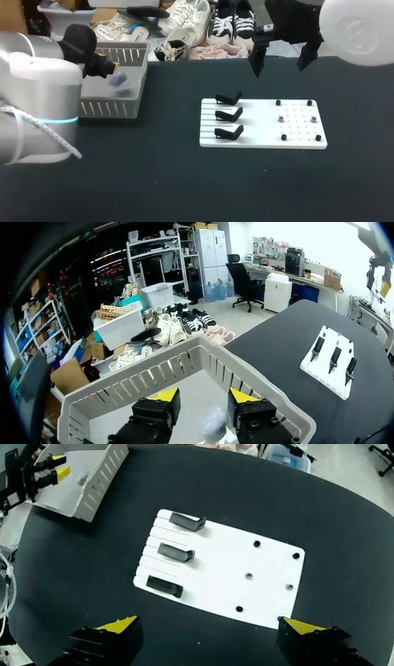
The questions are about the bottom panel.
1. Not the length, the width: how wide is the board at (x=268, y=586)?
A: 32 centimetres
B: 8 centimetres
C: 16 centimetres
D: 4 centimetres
C
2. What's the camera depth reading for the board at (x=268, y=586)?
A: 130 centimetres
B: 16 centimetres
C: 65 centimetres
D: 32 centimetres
D
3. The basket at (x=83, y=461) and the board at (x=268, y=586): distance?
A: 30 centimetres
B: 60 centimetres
B
